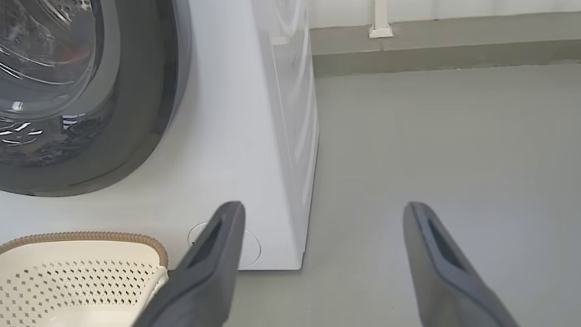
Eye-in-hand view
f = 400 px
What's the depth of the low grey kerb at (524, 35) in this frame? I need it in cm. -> 107.7 centimetres.
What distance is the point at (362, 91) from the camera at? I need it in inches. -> 43.5 inches.
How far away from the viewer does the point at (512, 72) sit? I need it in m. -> 1.066 metres.
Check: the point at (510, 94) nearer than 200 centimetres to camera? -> Yes.
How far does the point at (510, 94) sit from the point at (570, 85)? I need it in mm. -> 162 millimetres.
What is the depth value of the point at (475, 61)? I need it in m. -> 1.093 metres.
